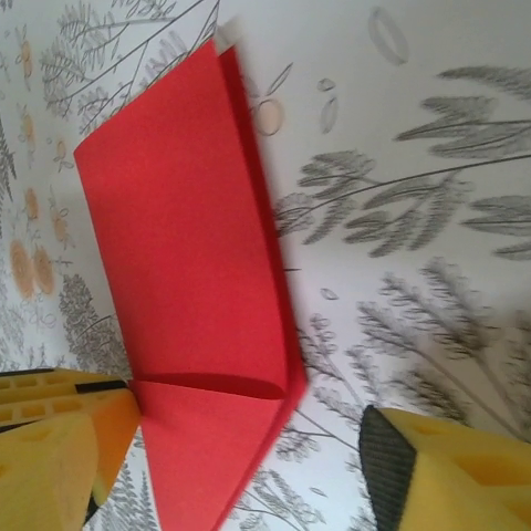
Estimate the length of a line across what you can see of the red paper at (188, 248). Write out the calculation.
Physical span ≈ 13.7 cm
Opposite edges: (151, 88), (244, 487)
Span in the image = √((244 - 151)² + (487 - 88)²) = 410 px
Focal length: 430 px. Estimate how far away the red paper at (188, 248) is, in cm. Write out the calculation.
Distance = focal length · physical span / span in the image = 430 · 13.7 / 410 = 14.4 cm
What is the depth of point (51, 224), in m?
0.235
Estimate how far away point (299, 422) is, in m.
0.125
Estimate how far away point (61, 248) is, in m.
0.230
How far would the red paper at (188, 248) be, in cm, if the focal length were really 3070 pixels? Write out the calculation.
Distance = focal length · physical span / span in the image = 3070 · 13.7 / 410 = 102.6 cm
